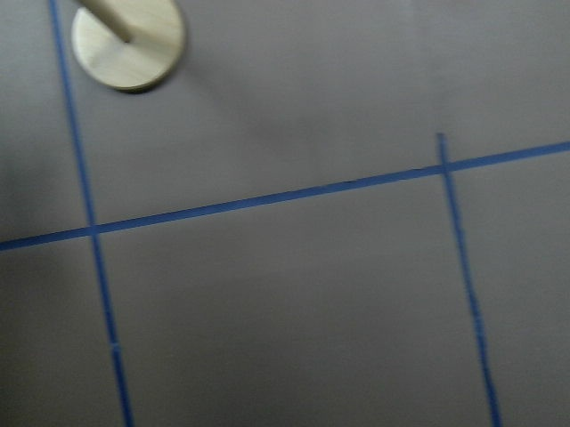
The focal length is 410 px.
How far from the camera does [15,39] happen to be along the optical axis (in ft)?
1.583

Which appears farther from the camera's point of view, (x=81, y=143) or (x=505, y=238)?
(x=81, y=143)

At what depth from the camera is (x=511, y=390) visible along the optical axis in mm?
438

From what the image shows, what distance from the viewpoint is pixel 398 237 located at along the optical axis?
449mm

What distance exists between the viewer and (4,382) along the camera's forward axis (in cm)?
47.7

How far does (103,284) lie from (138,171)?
13.5 cm

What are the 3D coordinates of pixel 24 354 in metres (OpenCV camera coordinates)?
(-0.301, 0.160, 0.476)

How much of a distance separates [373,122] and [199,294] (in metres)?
0.270

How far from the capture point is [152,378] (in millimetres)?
465

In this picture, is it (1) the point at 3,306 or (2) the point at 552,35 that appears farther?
(1) the point at 3,306

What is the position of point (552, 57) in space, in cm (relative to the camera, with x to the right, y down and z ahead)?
(28.5, -17.0, 44.0)

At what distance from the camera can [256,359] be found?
0.457 metres

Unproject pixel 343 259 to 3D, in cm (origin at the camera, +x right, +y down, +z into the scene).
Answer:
(6.3, 4.7, 45.2)

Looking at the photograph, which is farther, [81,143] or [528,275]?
[81,143]

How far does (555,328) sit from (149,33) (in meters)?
0.543

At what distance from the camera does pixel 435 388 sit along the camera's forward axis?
1.457ft

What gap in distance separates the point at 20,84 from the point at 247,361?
16.31 inches

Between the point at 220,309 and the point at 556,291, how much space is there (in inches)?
14.18

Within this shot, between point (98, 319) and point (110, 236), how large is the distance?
9.6 centimetres

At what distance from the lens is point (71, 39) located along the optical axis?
478 millimetres

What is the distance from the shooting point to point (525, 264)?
0.439 meters
